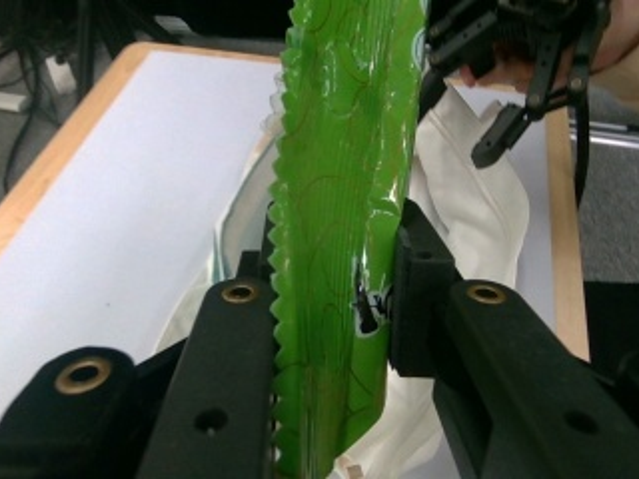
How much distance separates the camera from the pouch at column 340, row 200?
3.5 in
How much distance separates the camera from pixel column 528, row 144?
18.4 in
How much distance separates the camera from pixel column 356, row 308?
3.5 in
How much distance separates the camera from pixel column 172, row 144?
19.0 in
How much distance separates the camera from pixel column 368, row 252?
3.5 in
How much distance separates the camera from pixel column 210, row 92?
20.8 in
